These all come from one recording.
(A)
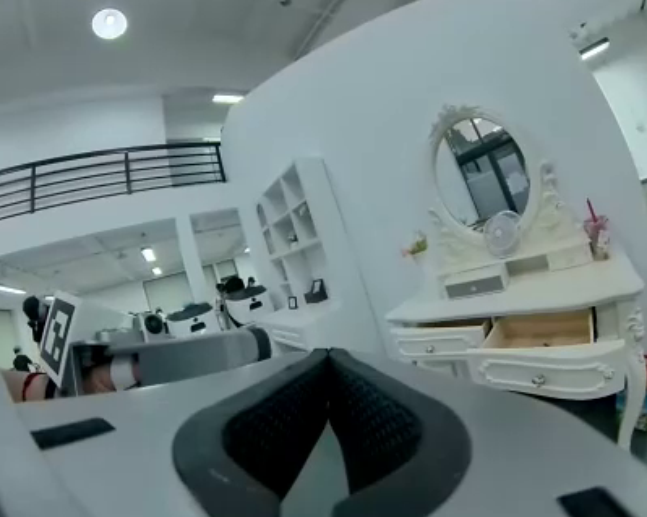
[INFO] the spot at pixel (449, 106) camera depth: 1.0 m.
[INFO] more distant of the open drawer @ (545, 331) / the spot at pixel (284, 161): The spot at pixel (284, 161).
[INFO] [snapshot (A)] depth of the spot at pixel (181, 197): 3.3 m.
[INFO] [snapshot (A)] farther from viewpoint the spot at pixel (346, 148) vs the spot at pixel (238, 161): The spot at pixel (238, 161).
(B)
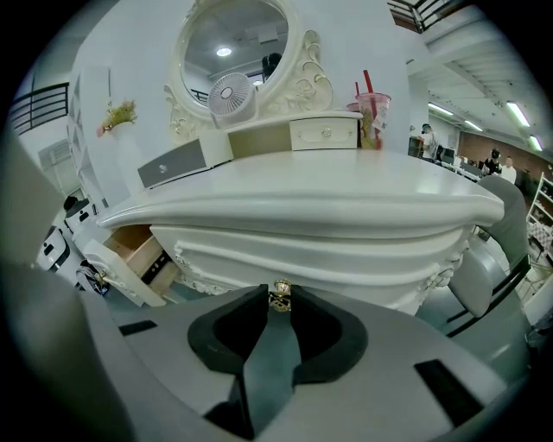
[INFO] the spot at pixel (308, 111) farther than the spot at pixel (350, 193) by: 0.3 m.
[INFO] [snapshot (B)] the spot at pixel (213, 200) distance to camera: 0.1 m.
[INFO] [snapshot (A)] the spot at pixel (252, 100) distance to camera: 2.6 m.
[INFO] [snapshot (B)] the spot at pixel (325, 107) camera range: 0.3 m.
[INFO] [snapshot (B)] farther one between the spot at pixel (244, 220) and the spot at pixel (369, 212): The spot at pixel (244, 220).
